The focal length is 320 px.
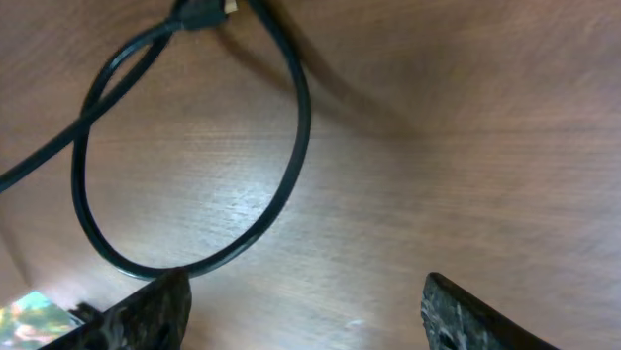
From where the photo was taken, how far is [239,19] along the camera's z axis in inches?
5.97

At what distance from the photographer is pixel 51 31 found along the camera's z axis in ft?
0.838

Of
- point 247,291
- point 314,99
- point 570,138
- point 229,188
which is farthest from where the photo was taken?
point 247,291

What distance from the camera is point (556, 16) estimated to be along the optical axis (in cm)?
9.1

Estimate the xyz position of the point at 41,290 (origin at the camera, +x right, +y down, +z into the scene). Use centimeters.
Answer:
(-57.0, 24.3, 67.1)

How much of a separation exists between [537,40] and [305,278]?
0.513ft

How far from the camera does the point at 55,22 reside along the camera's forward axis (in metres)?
0.246

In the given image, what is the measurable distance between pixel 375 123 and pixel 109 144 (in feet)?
0.786

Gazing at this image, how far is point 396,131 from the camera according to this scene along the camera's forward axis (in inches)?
5.08

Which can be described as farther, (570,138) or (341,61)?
(341,61)

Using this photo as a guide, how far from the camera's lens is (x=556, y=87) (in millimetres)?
97

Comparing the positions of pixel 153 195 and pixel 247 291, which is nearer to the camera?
pixel 247 291

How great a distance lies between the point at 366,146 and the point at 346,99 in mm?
22

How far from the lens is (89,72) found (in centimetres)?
24.5

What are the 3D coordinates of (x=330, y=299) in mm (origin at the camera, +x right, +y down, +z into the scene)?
(11, 72, 186)

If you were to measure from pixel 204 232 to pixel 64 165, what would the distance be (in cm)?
22.2

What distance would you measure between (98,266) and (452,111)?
44.7cm

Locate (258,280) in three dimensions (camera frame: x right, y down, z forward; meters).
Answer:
(-0.036, 0.071, 0.219)

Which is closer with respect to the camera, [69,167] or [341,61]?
[341,61]

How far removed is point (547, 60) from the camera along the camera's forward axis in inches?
3.77

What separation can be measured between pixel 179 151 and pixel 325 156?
114 millimetres

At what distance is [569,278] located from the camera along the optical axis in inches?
4.47

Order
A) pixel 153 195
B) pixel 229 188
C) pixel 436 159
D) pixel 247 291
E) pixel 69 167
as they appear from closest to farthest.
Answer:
pixel 436 159, pixel 229 188, pixel 247 291, pixel 153 195, pixel 69 167
